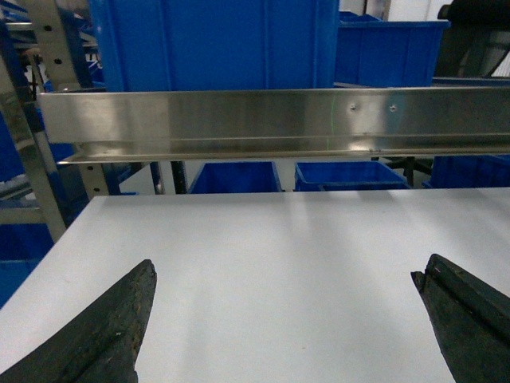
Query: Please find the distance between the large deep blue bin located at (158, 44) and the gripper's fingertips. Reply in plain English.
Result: About 16.7 inches from the large deep blue bin located at (158, 44).
